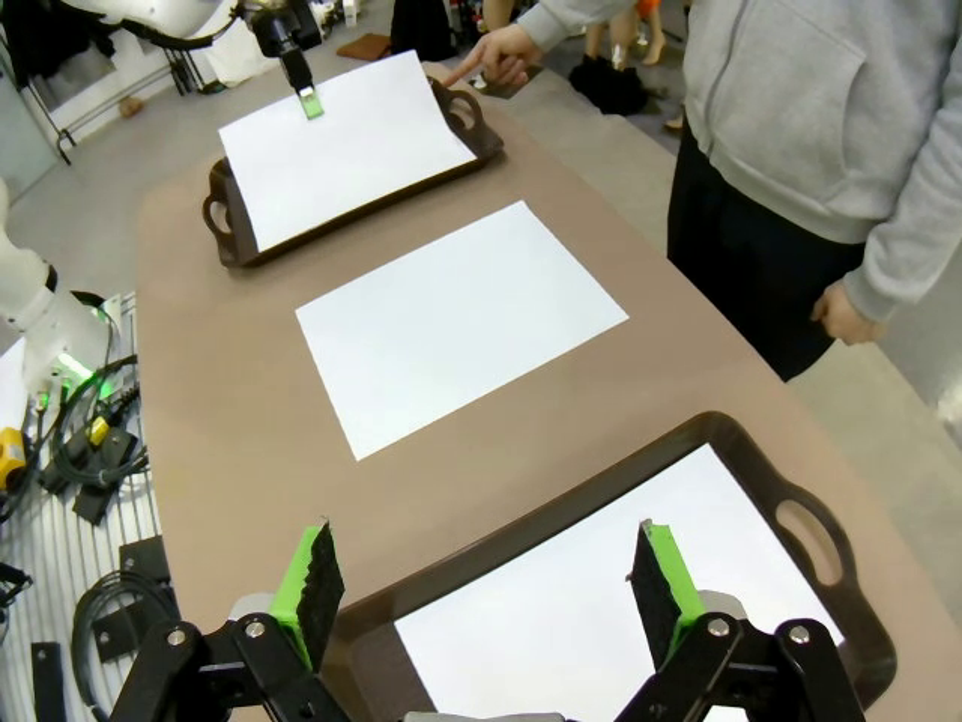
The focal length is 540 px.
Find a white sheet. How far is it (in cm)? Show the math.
Location: (469, 312)
Edge pixels: (325, 386), (571, 257)
Apparent size = √((571 - 325)² + (386 - 257)²) = 278 px
Real size ≈ 29.2 cm
Distance from the camera = focal length × real size / apparent size = 540 × 29.2 / 278 = 56.7 cm
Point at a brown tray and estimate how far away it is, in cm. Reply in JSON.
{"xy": [238, 251], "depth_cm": 64.5}
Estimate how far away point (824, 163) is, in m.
0.46
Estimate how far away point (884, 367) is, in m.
1.36
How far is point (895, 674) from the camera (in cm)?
28.1
